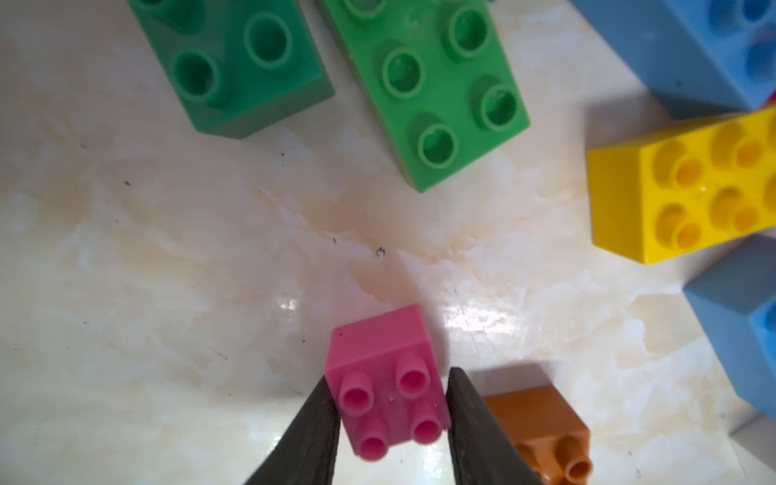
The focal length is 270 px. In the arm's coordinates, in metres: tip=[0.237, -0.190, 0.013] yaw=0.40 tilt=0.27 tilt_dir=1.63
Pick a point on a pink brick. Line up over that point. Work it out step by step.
Pink brick: at (384, 379)
Spot straight below the gripper: (390, 386)
Gap right in the image ≈ -0.003 m
Gap up in the image ≈ 0.016 m
Image right, in the arm's axes = (cos(yaw), sin(yaw)) = (cos(0.40), sin(0.40)) = (0.921, 0.389)
Image up, in the arm's axes = (-sin(yaw), cos(yaw)) = (-0.389, 0.921)
Move = gap right × image right + gap up × image up = -0.003 × (0.921, 0.389) + 0.016 × (-0.389, 0.921) = (-0.009, 0.014) m
Target = tip + move = (0.237, -0.190) + (-0.009, 0.014) = (0.228, -0.176) m
Distance to move = √((-0.009)² + 0.014²) = 0.017 m
Lined up before the move (within 0.02 m)? 0.017 < 0.02, so yes
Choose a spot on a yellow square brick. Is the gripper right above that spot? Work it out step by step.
Yellow square brick: at (683, 186)
Spot straight below the gripper: (390, 386)
Gap right in the image ≈ 0.075 m
Gap up in the image ≈ 0.065 m
Image right, in the arm's axes = (cos(yaw), sin(yaw)) = (cos(0.40), sin(0.40)) = (0.921, 0.389)
Image up, in the arm's axes = (-sin(yaw), cos(yaw)) = (-0.389, 0.921)
Move = gap right × image right + gap up × image up = 0.075 × (0.921, 0.389) + 0.065 × (-0.389, 0.921) = (0.044, 0.089) m
Target = tip + move = (0.237, -0.190) + (0.044, 0.089) = (0.281, -0.101) m
Distance to move = √(0.044² + 0.089²) = 0.099 m
Lined up (within 0.02 m)? 0.099 ≥ 0.02, so no
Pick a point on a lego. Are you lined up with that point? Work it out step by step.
Lego: at (424, 53)
Spot straight below the gripper: (390, 386)
Gap right in the image ≈ 0.006 m
Gap up in the image ≈ 0.092 m
Image right, in the arm's axes = (cos(yaw), sin(yaw)) = (cos(0.40), sin(0.40)) = (0.921, 0.389)
Image up, in the arm's axes = (-sin(yaw), cos(yaw)) = (-0.389, 0.921)
Move = gap right × image right + gap up × image up = 0.006 × (0.921, 0.389) + 0.092 × (-0.389, 0.921) = (-0.030, 0.087) m
Target = tip + move = (0.237, -0.190) + (-0.030, 0.087) = (0.207, -0.103) m
Distance to move = √((-0.030)² + 0.087²) = 0.092 m
Lined up (within 0.02 m)? 0.092 ≥ 0.02, so no
